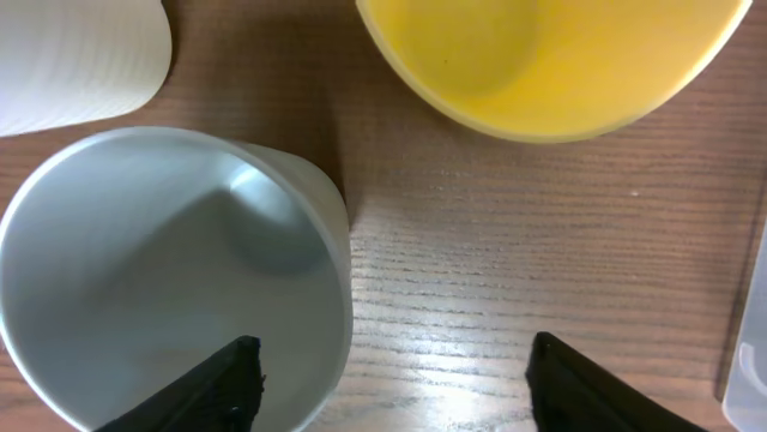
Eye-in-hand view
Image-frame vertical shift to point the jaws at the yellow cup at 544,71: up
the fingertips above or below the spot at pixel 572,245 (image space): below
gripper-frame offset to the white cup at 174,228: left by 0.074 metres, up by 0.009 metres, forward by 0.049 metres
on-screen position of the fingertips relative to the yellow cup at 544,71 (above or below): below
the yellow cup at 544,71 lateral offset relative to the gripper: right by 0.055 metres
